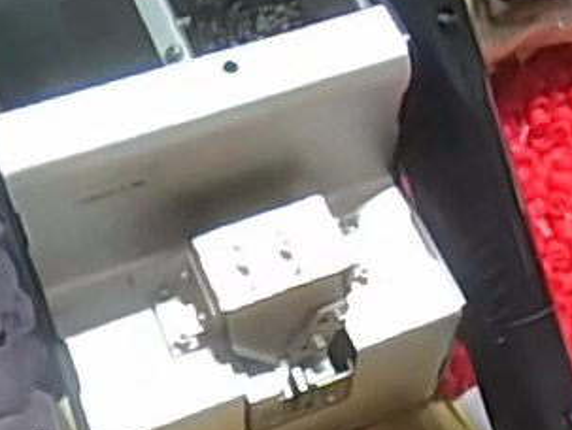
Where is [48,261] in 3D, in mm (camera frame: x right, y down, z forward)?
(-73, 14, 349)

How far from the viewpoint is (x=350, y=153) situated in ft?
1.225

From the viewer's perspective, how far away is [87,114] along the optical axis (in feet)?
1.037

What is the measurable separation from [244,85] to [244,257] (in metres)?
0.053

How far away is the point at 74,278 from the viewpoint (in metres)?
0.355

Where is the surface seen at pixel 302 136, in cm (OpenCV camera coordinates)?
(0.6, -2.5, 35.5)

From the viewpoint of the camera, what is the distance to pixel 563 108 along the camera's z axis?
492 millimetres

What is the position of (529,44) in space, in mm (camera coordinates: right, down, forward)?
(107, -75, 475)

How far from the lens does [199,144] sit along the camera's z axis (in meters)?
0.326

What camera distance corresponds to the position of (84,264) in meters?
0.353

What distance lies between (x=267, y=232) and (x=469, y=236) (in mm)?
72

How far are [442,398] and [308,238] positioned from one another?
0.374 feet

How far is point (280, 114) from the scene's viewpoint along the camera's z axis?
33.7 cm

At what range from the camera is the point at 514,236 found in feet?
1.205

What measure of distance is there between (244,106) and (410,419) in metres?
0.156

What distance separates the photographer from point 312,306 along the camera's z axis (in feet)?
1.121

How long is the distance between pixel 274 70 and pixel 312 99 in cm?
1.9

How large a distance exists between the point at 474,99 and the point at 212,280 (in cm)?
11.0
